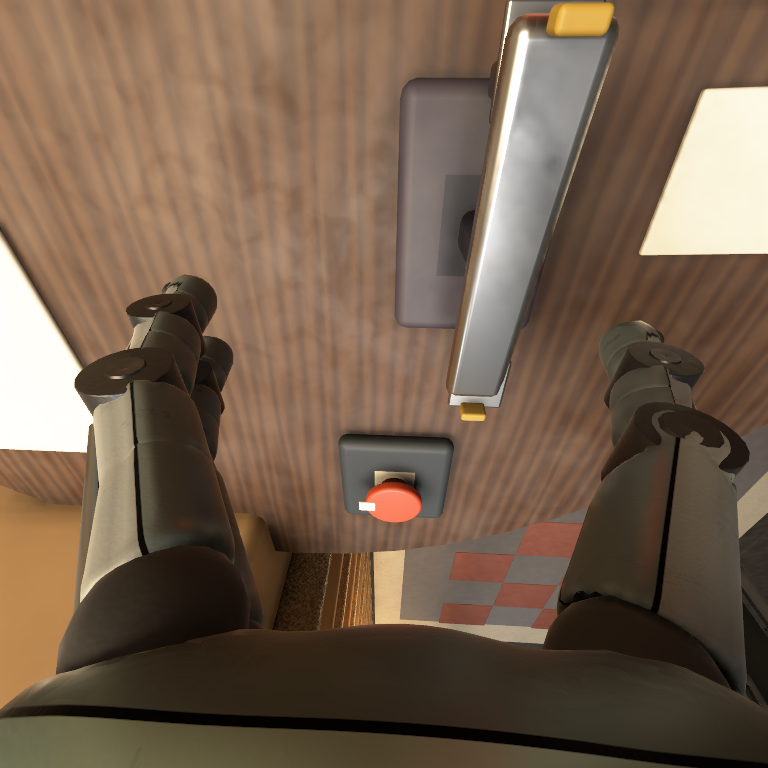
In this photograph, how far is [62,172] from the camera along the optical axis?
0.252 m

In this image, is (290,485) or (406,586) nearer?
(290,485)

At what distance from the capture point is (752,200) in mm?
238

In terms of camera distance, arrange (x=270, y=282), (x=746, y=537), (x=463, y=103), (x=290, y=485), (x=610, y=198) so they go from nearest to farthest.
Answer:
(x=463, y=103)
(x=610, y=198)
(x=270, y=282)
(x=290, y=485)
(x=746, y=537)

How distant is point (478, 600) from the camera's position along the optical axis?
2.281 metres

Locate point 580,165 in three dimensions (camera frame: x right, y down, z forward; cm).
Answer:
(12.9, -14.4, 23.5)

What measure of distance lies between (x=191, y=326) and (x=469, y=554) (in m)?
2.137

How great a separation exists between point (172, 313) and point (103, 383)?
0.033 meters

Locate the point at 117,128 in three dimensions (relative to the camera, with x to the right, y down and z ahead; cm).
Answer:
(-17.5, -16.8, 23.5)

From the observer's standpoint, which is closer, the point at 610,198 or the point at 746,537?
the point at 610,198

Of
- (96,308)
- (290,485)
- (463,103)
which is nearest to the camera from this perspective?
(463,103)

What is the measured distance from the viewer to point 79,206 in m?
0.265

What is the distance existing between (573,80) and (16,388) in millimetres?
516

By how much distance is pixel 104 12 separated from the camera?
20.2 centimetres

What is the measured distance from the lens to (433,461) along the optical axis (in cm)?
38.4

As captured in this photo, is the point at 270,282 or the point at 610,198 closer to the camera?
the point at 610,198

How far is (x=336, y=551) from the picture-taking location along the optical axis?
545 millimetres

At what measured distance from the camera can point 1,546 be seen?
45.6cm

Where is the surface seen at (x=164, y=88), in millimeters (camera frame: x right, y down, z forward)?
(-136, -183, 221)

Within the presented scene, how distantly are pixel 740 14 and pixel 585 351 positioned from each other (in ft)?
0.693

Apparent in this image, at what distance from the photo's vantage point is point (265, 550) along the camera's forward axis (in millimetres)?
509

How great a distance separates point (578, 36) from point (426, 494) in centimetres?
38.9

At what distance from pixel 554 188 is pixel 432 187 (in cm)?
10.4
